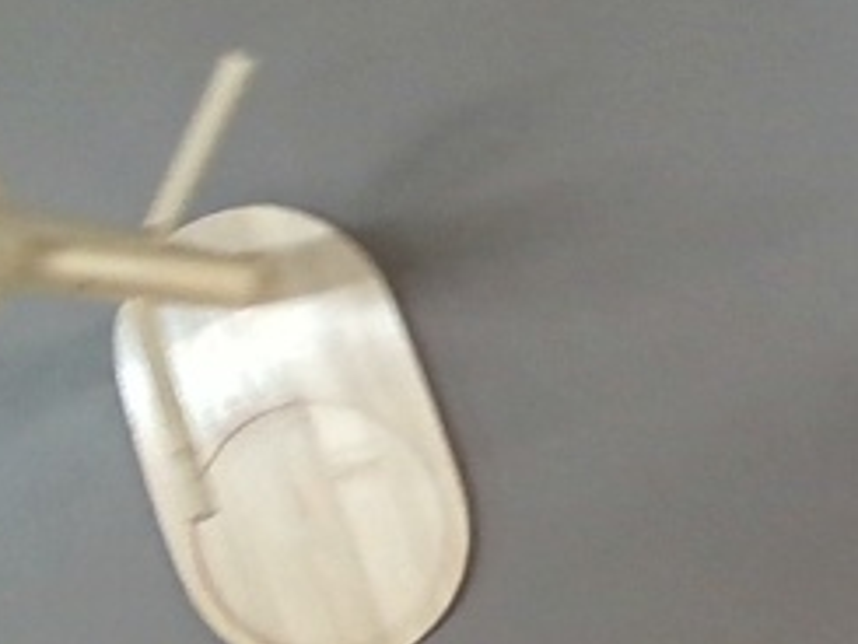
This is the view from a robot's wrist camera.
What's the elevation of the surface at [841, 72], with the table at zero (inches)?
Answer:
0.0
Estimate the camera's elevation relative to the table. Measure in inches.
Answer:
24.8
